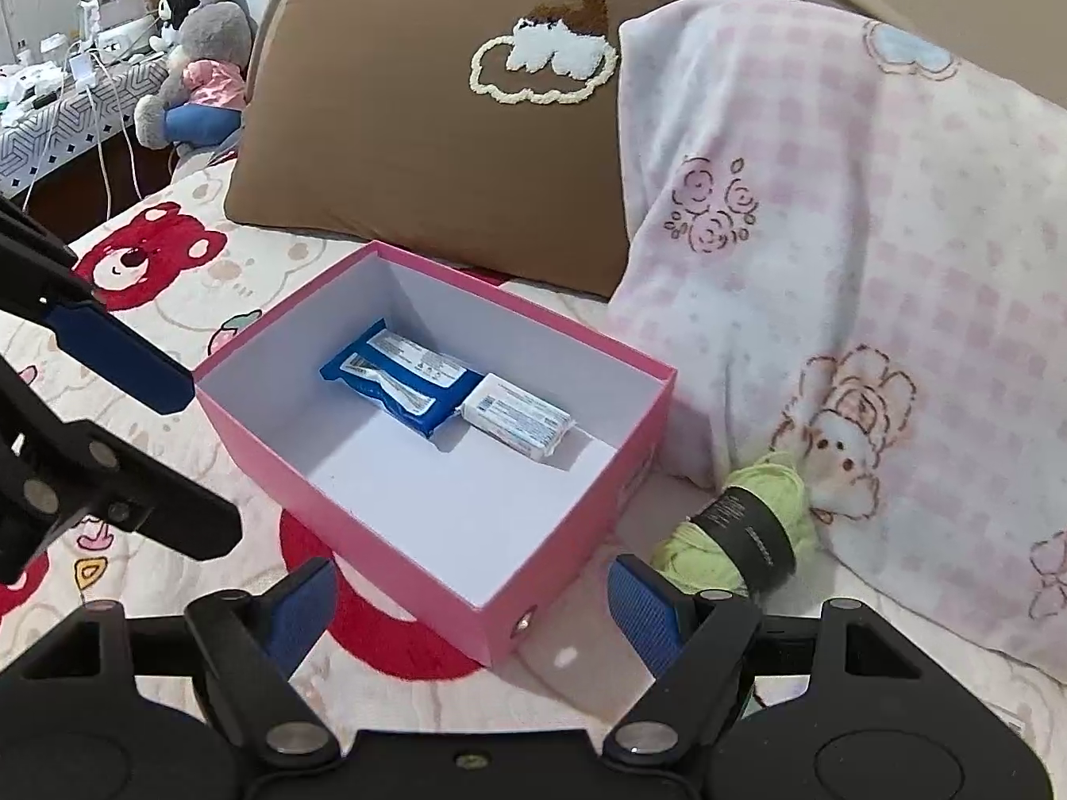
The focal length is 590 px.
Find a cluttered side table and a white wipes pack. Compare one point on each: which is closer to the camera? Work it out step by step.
Cluttered side table: pixel (47, 99), depth ≈ 93.2 cm
White wipes pack: pixel (515, 425), depth ≈ 45.8 cm
Compare the depths: 45.8 < 93.2
Closer: white wipes pack
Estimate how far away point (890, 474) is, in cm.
32.7
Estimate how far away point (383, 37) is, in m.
0.551
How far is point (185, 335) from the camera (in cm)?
60.1
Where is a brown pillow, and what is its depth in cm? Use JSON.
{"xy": [444, 115], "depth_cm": 52.5}
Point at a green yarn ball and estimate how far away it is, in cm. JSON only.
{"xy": [737, 528], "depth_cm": 33.4}
